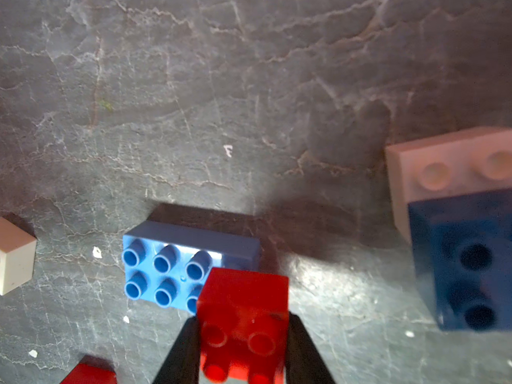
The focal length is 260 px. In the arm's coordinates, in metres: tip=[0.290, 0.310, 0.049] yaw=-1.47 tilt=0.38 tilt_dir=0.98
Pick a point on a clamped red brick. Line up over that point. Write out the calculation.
Clamped red brick: at (243, 300)
Where the gripper would land: (237, 334)
Error right in the picture ≈ 0.002 m
Error up in the picture ≈ 0.014 m
Picture right, in the arm's axes = (cos(yaw), sin(yaw)) = (cos(-1.47), sin(-1.47)) = (0.101, -0.995)
Picture up, in the arm's axes = (-sin(yaw), cos(yaw)) = (0.995, 0.101)
Move = error right × picture right + error up × picture up = 0.002 × (0.101, -0.995) + 0.014 × (0.995, 0.101) = (0.014, -0.001) m
Goal = tip + move = (0.290, 0.310) + (0.014, -0.001) = (0.304, 0.309) m
Length of the move = √(0.014² + (-0.001)²) = 0.014 m
Lined up to begin with (within 0.02 m)? 0.014 < 0.02, so yes
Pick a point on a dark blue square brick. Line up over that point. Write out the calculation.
Dark blue square brick: at (498, 256)
Where the gripper would land: (237, 334)
Error right in the picture ≈ 0.069 m
Error up in the picture ≈ 0.039 m
Picture right, in the arm's axes = (cos(yaw), sin(yaw)) = (cos(-1.47), sin(-1.47)) = (0.101, -0.995)
Picture up, in the arm's axes = (-sin(yaw), cos(yaw)) = (0.995, 0.101)
Move = error right × picture right + error up × picture up = 0.069 × (0.101, -0.995) + 0.039 × (0.995, 0.101) = (0.046, -0.065) m
Goal = tip + move = (0.290, 0.310) + (0.046, -0.065) = (0.336, 0.245) m
Length of the move = √(0.046² + (-0.065)²) = 0.080 m
Lined up to begin with (within 0.02 m)? 0.080 ≥ 0.02, so no
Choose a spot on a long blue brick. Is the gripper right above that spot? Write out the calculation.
Long blue brick: at (168, 264)
Where the gripper would land: (237, 334)
Error right in the picture ≈ -0.036 m
Error up in the picture ≈ 0.013 m
Picture right, in the arm's axes = (cos(yaw), sin(yaw)) = (cos(-1.47), sin(-1.47)) = (0.101, -0.995)
Picture up, in the arm's axes = (-sin(yaw), cos(yaw)) = (0.995, 0.101)
Move = error right × picture right + error up × picture up = -0.036 × (0.101, -0.995) + 0.013 × (0.995, 0.101) = (0.009, 0.037) m
Goal = tip + move = (0.290, 0.310) + (0.009, 0.037) = (0.299, 0.347) m
Length of the move = √(0.009² + 0.037²) = 0.038 m
Lined up (within 0.02 m)? 0.038 ≥ 0.02, so no
